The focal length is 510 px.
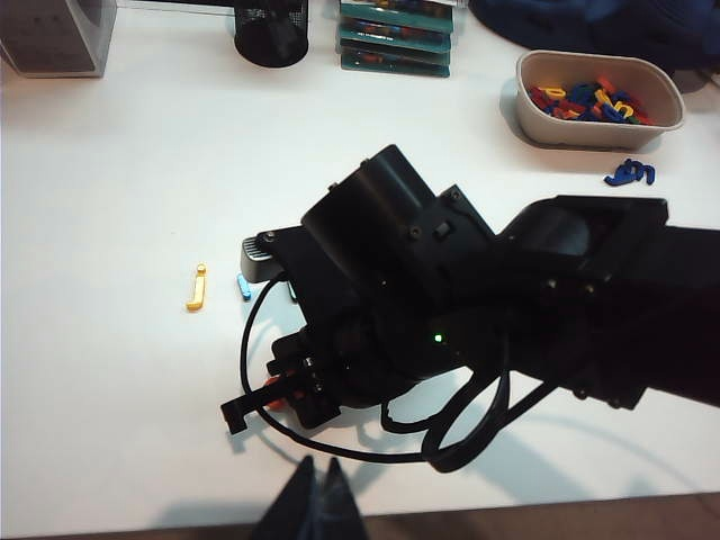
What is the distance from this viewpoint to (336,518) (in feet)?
0.26

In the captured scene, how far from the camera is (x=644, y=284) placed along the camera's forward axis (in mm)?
154

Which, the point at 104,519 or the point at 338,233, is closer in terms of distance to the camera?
the point at 338,233

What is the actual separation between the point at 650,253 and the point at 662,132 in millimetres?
458

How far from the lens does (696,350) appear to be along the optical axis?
0.476 ft

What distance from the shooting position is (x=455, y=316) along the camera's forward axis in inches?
7.88

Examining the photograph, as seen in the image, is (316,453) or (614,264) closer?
(614,264)

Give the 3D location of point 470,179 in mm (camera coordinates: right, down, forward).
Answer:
(106, -96, 533)

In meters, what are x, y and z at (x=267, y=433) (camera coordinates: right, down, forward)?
(-0.076, 0.121, 0.382)

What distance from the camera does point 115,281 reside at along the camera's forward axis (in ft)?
1.40

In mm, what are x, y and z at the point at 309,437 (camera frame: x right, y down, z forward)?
(-45, 125, 385)

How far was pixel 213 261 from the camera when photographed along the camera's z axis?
44.6 cm

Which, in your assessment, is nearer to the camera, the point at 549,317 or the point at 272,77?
the point at 549,317

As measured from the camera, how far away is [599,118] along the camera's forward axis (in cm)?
56.8

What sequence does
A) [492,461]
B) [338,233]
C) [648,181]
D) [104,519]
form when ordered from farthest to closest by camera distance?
[648,181] > [492,461] > [104,519] > [338,233]

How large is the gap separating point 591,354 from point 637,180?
47.6 centimetres

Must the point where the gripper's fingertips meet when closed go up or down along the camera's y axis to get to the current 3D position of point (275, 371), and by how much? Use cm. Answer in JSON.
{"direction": "down", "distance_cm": 2.2}

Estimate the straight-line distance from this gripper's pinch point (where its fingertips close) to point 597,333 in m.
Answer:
0.10

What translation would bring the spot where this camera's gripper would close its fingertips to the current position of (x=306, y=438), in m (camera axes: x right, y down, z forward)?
(-0.038, 0.087, 0.289)

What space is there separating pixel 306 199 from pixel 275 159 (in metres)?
0.06

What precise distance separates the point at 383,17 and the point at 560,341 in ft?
1.69

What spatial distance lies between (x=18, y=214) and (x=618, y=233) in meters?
0.47

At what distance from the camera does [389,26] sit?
0.58 metres

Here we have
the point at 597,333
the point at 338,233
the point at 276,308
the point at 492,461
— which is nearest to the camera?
the point at 597,333

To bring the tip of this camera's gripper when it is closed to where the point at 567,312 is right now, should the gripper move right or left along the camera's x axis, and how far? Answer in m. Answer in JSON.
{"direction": "right", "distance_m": 0.074}

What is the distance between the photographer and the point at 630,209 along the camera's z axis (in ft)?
0.59
